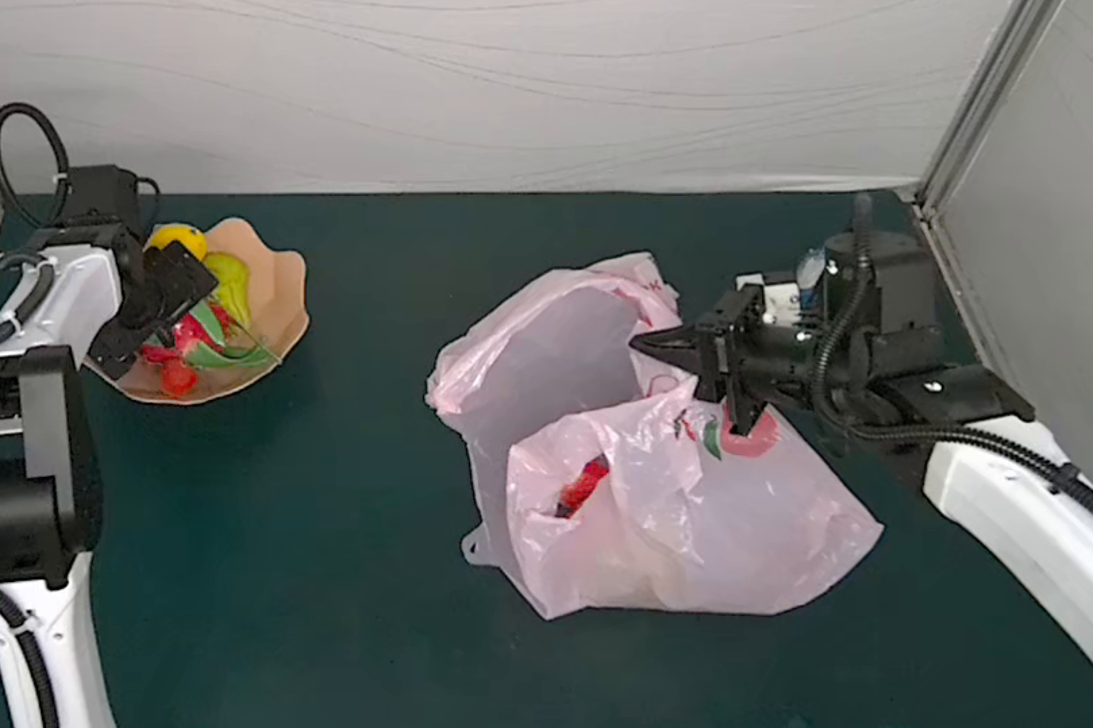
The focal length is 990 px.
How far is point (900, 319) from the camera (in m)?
0.638
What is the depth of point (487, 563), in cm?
90.3
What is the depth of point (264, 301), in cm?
110.9
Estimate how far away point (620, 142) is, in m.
1.231
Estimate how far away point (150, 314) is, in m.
0.919
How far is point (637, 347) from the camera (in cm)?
79.3
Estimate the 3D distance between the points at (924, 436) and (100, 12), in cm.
88.6
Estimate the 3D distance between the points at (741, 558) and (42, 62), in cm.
89.8
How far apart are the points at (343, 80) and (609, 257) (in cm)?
40.4
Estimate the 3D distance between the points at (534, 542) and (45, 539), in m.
0.387
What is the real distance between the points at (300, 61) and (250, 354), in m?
0.336
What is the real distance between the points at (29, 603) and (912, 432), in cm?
53.7
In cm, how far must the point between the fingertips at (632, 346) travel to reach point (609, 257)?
14.0
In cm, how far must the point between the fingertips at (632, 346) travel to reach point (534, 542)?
17.8
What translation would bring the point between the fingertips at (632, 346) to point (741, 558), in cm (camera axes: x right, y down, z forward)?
7.8, 16.4, -3.2
